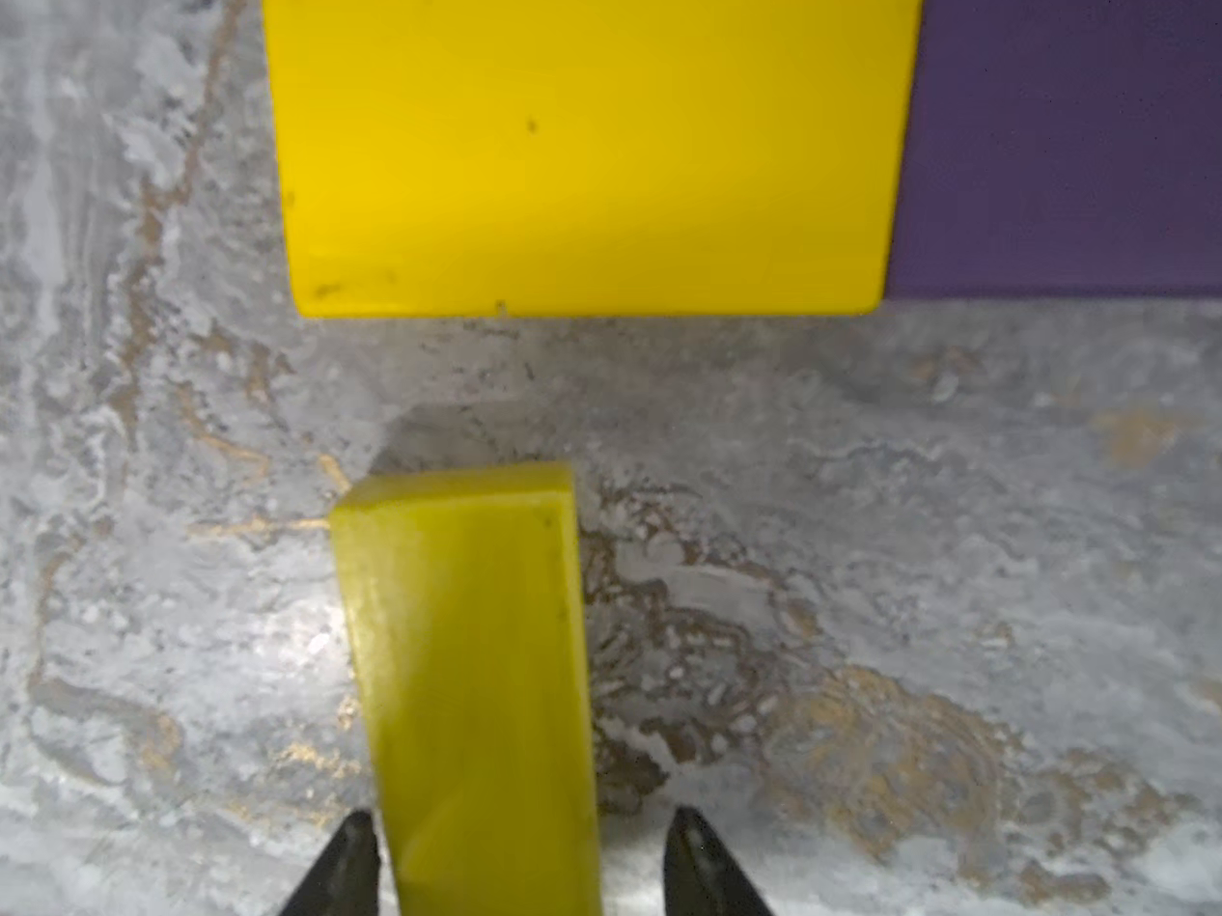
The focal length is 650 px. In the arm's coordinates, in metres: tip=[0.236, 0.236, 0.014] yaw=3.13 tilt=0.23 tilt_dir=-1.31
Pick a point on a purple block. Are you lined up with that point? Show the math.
Purple block: at (1196, 108)
Where the gripper would land: (531, 849)
Gap right in the image ~ 0.060 m
Gap up in the image ~ 0.089 m
Image right, in the arm's axes = (cos(yaw), sin(yaw)) = (cos(3.13), sin(3.13)) = (-1.000, 0.012)
Image up, in the arm's axes = (-sin(yaw), cos(yaw)) = (-0.012, -1.000)
Move = gap right * image right + gap up * image up = 0.060 * (-1.000, 0.012) + 0.089 * (-0.012, -1.000) = (-0.061, -0.088) m
New position = tip + move = (0.236, 0.236) + (-0.061, -0.088) = (0.175, 0.148) m
Length of the move = sqrt((-0.061)**2 + (-0.088)**2) = 0.107 m
Lined up (within 0.02 m)? 0.107 >= 0.02, so no
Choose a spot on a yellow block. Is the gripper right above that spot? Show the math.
Yellow block: at (571, 136)
Where the gripper would land: (531, 849)
Gap right in the image ~ 0.003 m
Gap up in the image ~ 0.087 m
Image right, in the arm's axes = (cos(yaw), sin(yaw)) = (cos(3.13), sin(3.13)) = (-1.000, 0.012)
Image up, in the arm's axes = (-sin(yaw), cos(yaw)) = (-0.012, -1.000)
Move = gap right * image right + gap up * image up = 0.003 * (-1.000, 0.012) + 0.087 * (-0.012, -1.000) = (-0.004, -0.087) m
New position = tip + move = (0.236, 0.236) + (-0.004, -0.087) = (0.232, 0.149) m
Length of the move = sqrt((-0.004)**2 + (-0.087)**2) = 0.087 m
Lined up (within 0.02 m)? 0.087 >= 0.02, so no
